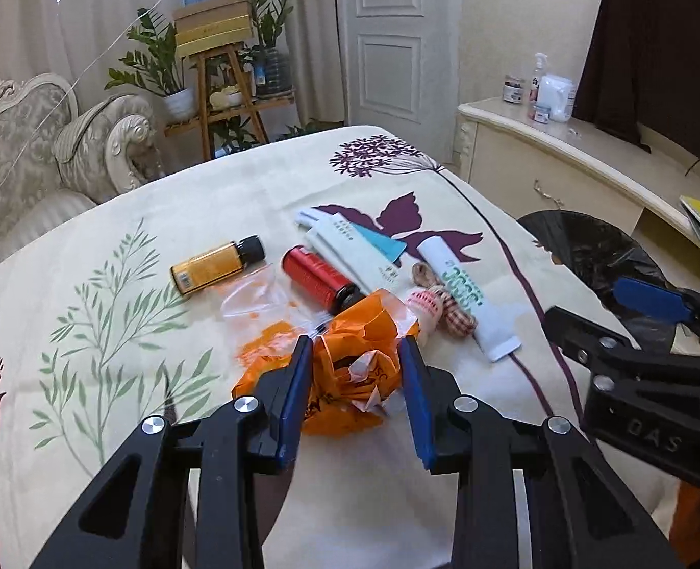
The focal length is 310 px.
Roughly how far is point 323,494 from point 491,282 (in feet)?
0.542

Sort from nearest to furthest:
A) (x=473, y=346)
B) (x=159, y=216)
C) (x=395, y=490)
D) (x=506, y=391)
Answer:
(x=395, y=490) < (x=506, y=391) < (x=473, y=346) < (x=159, y=216)

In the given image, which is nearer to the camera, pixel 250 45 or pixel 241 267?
pixel 241 267

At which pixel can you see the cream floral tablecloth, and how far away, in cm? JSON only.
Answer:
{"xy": [127, 255], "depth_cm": 25.2}

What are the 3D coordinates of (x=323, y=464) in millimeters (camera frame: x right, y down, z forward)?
(-13, 87, 134)

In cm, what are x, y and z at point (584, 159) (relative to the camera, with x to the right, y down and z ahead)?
(61.7, -32.0, 60.7)

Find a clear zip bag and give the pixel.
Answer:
[250, 295]

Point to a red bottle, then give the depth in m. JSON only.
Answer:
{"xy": [318, 277], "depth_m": 0.189}

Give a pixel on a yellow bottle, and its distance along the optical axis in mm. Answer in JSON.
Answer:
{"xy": [217, 265], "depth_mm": 205}

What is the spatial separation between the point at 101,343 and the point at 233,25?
1.167 m

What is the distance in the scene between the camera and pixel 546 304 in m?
0.181

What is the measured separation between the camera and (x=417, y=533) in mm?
106

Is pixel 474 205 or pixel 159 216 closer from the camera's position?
pixel 474 205

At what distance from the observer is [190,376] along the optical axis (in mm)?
167

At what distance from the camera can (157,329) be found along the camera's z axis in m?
0.192

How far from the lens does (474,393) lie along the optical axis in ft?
0.501

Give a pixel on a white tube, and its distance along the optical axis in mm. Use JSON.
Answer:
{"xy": [465, 290], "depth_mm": 189}

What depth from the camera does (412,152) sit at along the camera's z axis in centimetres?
34.2

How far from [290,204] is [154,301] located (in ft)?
0.491

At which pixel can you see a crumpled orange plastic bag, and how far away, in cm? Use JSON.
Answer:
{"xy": [351, 372], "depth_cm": 11.3}

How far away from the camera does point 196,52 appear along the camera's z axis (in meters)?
0.817

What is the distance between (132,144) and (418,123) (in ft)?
4.917

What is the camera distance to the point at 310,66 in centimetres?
171.0
